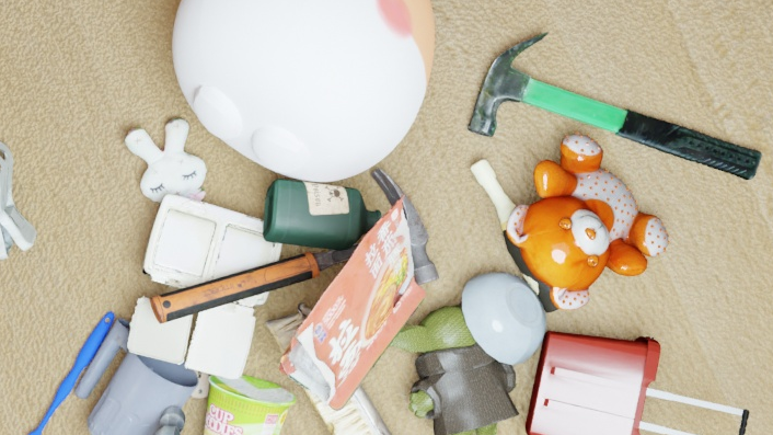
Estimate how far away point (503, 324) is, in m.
1.062
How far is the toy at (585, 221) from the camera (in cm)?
106.4
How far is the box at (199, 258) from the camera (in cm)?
109.0
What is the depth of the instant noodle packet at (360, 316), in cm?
95.4
